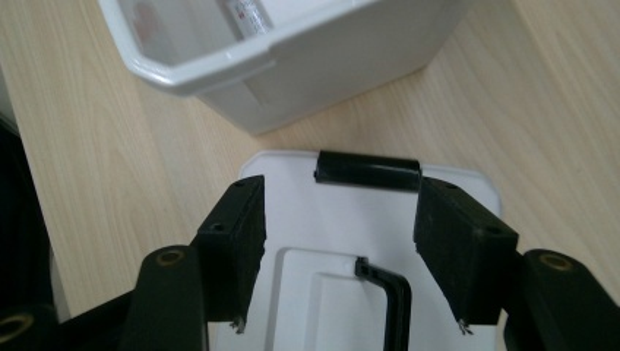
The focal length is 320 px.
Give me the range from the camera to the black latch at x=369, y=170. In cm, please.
20.7 cm
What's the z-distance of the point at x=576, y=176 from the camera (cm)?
22.9 cm
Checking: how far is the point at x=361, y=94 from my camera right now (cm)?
24.6 cm
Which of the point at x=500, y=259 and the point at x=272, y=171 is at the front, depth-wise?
the point at x=500, y=259
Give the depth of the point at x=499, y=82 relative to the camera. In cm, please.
24.0 cm
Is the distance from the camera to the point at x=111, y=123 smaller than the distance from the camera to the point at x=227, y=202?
no
